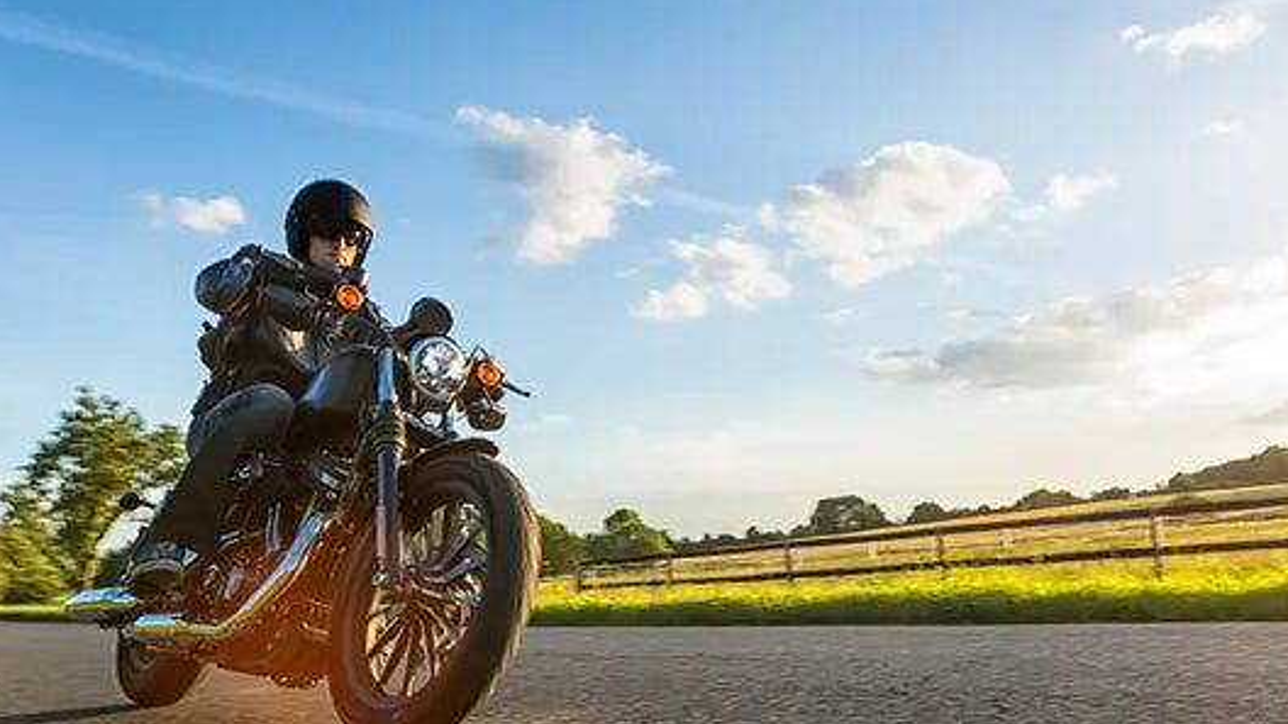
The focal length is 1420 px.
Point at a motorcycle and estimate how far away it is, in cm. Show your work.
Position in the image: (354, 537)
Endpoints: (279, 681), (450, 313)
Size in pixels = sqrt((450 - 279)^2 + (681 - 313)^2) = 406 px
True size: about 94.2 cm
Depth = focal length * true size / size in pixels = 1420 * 94.2 / 406 = 329.5 cm
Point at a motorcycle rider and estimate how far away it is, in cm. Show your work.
Position in the image: (250, 371)
Endpoints: (145, 596), (335, 181)
Size in pixels = sqrt((335 - 145)^2 + (596 - 181)^2) = 456 px
True size: about 119.4 cm
Depth = focal length * true size / size in pixels = 1420 * 119.4 / 456 = 371.8 cm
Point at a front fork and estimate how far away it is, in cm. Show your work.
Position in the image: (389, 479)
Endpoints: (386, 357), (389, 591)
Size in pixels = sqrt((389 - 386)^2 + (591 - 357)^2) = 234 px
True size: about 52.2 cm
Depth = focal length * true size / size in pixels = 1420 * 52.2 / 234 = 316.8 cm
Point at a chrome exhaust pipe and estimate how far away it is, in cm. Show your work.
Position in the image: (242, 615)
Endpoints: (140, 644), (330, 518)
Size in pixels = sqrt((330 - 140)^2 + (644 - 518)^2) = 228 px
True size: about 56.6 cm
Depth = focal length * true size / size in pixels = 1420 * 56.6 / 228 = 352.5 cm
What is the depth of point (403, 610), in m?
3.181
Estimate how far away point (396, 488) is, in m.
3.187
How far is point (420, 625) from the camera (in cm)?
316.8
